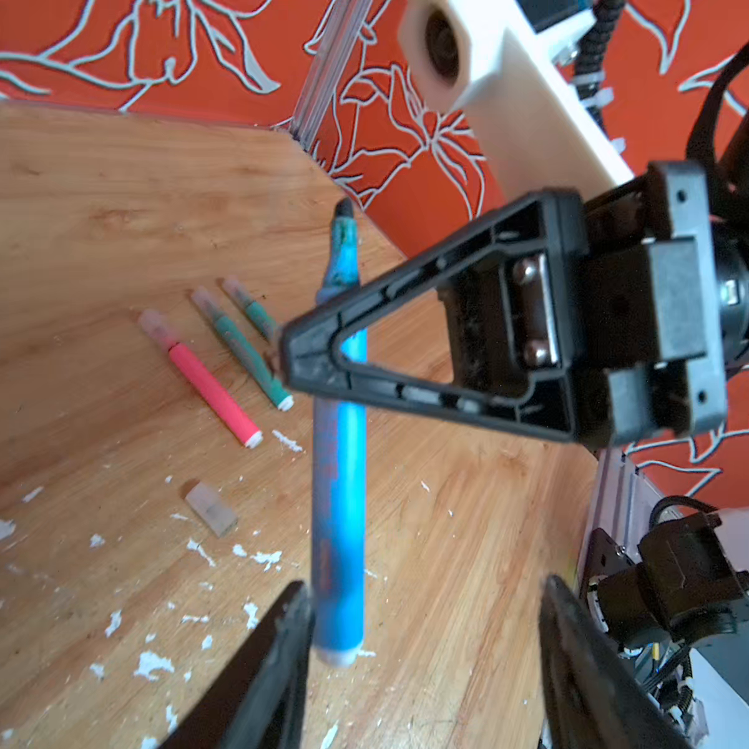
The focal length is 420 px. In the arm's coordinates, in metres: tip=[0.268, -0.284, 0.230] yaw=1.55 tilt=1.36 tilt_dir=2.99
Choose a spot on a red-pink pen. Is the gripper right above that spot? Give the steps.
Red-pink pen: at (204, 386)
Spot straight below the gripper: (353, 646)
Gap right in the picture ≈ -0.071 m
Gap up in the picture ≈ 0.202 m
Picture right, in the arm's axes = (cos(yaw), sin(yaw)) = (cos(1.55), sin(1.55)) = (0.021, 1.000)
Picture up, in the arm's axes = (-sin(yaw), cos(yaw)) = (-1.000, 0.021)
Move = gap right × picture right + gap up × picture up = -0.071 × (0.021, 1.000) + 0.202 × (-1.000, 0.021) = (-0.203, -0.067) m
New position = tip + move = (0.268, -0.284) + (-0.203, -0.067) = (0.065, -0.351) m
Length of the move = √((-0.203)² + (-0.067)²) = 0.214 m
Lined up (within 0.02 m)? 0.214 ≥ 0.02, so no
